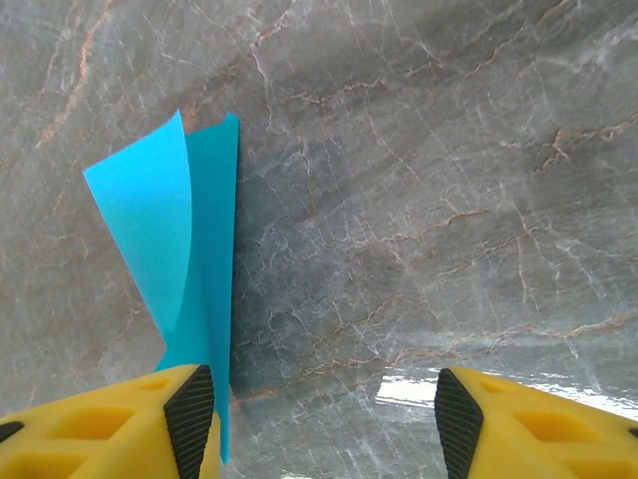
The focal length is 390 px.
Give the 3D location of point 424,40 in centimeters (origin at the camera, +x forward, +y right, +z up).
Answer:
(15.7, 4.1, 7.9)

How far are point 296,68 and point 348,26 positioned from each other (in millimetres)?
31

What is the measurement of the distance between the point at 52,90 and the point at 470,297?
13.20 inches

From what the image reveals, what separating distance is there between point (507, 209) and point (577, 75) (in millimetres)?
51

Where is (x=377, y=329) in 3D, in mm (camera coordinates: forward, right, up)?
(189, 26, -45)

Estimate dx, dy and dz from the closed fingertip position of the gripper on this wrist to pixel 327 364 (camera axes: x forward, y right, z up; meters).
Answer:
(0.114, 0.002, -0.033)

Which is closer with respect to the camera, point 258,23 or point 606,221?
point 606,221

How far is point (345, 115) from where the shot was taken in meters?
0.18

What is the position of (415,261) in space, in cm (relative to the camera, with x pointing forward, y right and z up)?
(17.4, 4.1, -1.1)

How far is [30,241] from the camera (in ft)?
1.18

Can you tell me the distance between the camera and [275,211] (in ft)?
0.68

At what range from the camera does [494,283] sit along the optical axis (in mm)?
158

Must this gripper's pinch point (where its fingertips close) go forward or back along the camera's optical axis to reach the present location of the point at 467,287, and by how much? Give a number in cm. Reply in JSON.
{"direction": "forward", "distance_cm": 7.1}

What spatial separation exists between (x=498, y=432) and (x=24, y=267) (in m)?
0.44

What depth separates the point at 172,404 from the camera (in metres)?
0.07

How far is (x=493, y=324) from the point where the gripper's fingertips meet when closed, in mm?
98

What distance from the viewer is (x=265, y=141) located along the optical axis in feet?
0.67

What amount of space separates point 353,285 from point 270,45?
127 mm

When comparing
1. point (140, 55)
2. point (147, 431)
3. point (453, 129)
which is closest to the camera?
point (147, 431)

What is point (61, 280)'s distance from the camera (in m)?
0.34

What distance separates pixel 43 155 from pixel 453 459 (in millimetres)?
372

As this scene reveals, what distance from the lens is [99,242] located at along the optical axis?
0.30 metres

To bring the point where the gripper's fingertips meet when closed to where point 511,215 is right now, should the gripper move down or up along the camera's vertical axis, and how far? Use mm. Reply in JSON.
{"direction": "up", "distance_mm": 43}

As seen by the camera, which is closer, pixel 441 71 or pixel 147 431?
pixel 147 431

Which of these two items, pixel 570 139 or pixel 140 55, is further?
pixel 140 55

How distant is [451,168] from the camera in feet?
0.52

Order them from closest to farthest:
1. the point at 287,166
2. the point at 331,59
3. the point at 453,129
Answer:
the point at 453,129, the point at 331,59, the point at 287,166
